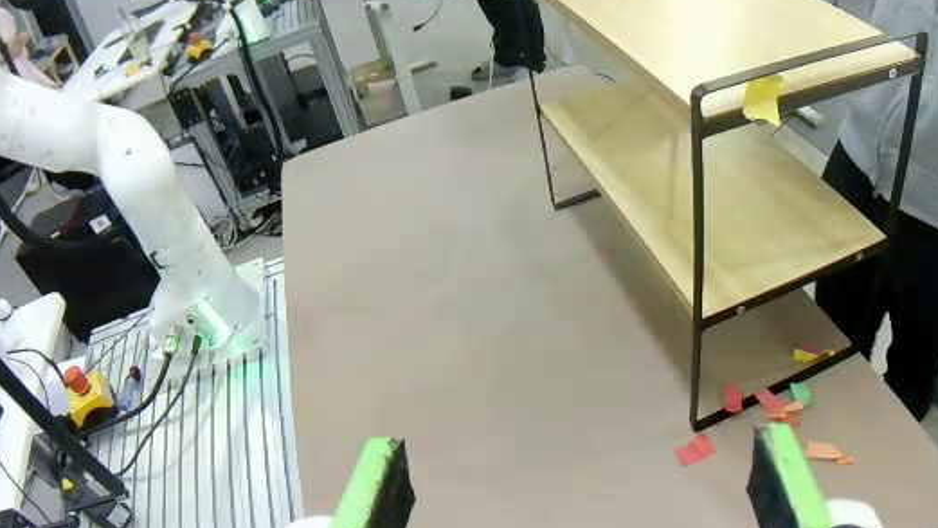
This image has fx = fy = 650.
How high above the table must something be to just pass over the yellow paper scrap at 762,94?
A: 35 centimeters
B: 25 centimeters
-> A: 35 centimeters
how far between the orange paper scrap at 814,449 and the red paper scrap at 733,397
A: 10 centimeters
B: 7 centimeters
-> A: 10 centimeters
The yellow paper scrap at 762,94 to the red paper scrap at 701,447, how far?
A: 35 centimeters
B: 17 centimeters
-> A: 35 centimeters
